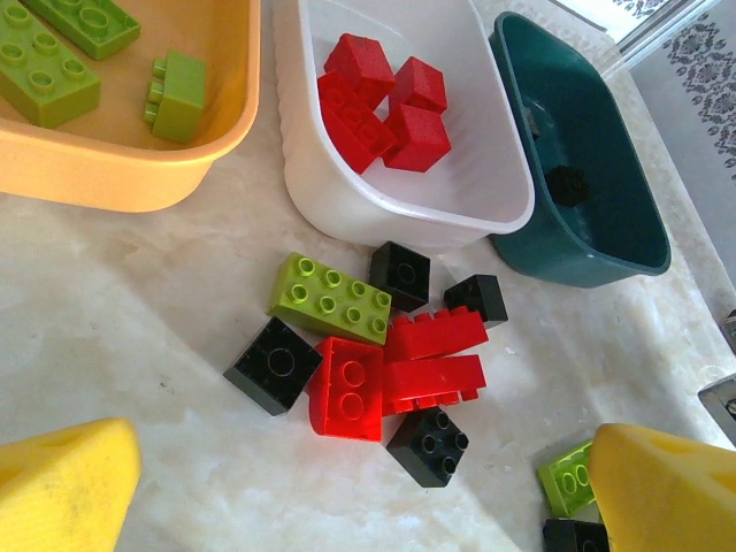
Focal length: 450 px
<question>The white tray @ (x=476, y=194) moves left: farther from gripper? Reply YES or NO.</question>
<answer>NO</answer>
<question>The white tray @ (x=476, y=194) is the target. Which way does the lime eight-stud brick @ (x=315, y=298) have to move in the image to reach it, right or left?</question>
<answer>Right</answer>
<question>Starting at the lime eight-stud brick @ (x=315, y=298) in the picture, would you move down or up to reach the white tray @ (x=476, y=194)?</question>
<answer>Up</answer>
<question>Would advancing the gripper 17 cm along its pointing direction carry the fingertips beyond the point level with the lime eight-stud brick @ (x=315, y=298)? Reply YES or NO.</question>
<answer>YES</answer>
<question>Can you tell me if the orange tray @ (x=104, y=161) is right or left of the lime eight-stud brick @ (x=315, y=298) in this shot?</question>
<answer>Left</answer>
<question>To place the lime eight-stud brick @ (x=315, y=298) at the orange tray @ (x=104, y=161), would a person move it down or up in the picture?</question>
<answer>Up</answer>
